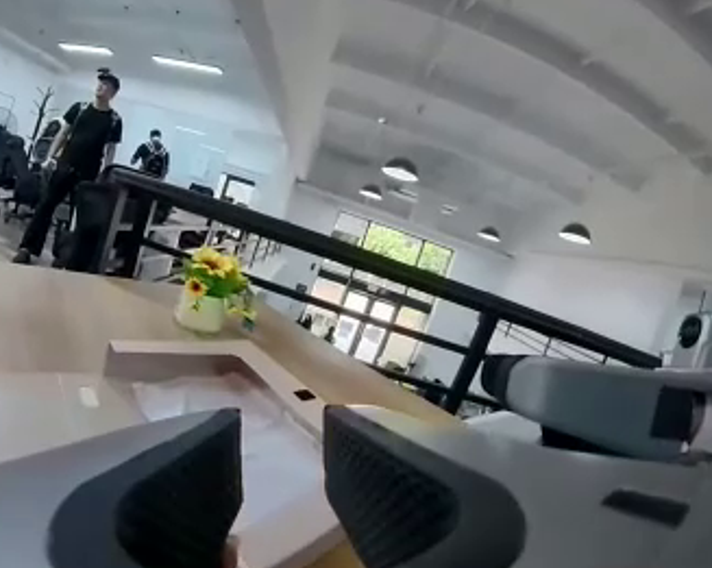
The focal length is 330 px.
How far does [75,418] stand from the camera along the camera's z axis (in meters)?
0.254

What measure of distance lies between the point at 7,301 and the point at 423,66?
16.248ft

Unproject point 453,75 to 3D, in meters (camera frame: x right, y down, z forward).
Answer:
(1.432, -2.772, 3.995)

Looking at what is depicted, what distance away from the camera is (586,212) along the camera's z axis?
6.013 meters

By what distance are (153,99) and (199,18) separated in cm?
176.0

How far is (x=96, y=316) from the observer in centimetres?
46.4

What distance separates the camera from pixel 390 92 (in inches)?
179.89

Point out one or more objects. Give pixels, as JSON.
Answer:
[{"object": "paper", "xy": [203, 403]}]

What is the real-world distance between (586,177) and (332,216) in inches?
183.26

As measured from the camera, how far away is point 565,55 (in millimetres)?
2956

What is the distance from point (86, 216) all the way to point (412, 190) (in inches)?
222.04

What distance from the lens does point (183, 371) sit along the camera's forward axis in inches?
16.00

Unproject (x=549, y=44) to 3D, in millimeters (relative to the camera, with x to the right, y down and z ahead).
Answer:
(2223, -2482, 2913)

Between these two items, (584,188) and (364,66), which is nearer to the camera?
(364,66)

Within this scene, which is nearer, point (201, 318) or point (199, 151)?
point (201, 318)

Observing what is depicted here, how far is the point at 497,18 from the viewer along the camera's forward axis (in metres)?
2.803

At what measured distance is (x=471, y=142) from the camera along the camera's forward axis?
17.696ft
